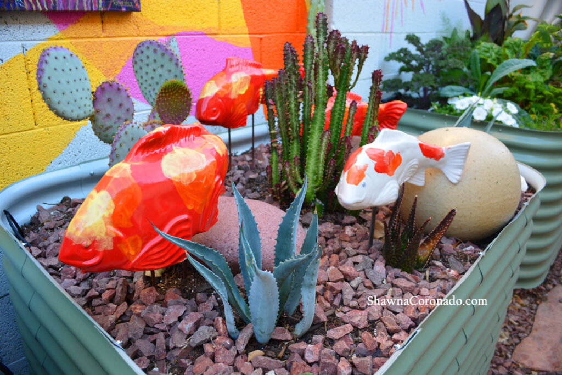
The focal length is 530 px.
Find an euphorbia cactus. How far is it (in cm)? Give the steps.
Location: (313, 114)
Edges: (306, 200), (325, 16)
Span in the image = √((325 - 306)² + (200 - 16)²) = 185 px
Real span ≈ 42.0 cm
Depth = focal length · real span / span in the image = 530 · 42.0 / 185 = 120.3 cm
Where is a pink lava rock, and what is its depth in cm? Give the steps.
Location: (231, 231)
Edges: (192, 237), (303, 230)
Span in the image = √((303 - 192)² + (237 - 230)²) = 111 px
Real span ≈ 22.3 cm
Depth = focal length · real span / span in the image = 530 · 22.3 / 111 = 106.5 cm
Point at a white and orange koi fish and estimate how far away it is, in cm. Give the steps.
Location: (394, 168)
Edges: (335, 187), (469, 144)
Span in the image = √((469 - 335)² + (187 - 144)²) = 141 px
Real span ≈ 27.6 cm
Depth = focal length · real span / span in the image = 530 · 27.6 / 141 = 103.7 cm
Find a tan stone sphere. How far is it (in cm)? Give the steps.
Location: (472, 189)
Edges: (417, 224), (509, 151)
Span in the image = √((509 - 417)² + (224 - 151)²) = 117 px
Real span ≈ 25.2 cm
Depth = focal length · real span / span in the image = 530 · 25.2 / 117 = 114.2 cm
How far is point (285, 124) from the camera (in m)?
1.226
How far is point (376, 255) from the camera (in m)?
1.125
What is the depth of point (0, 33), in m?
1.215
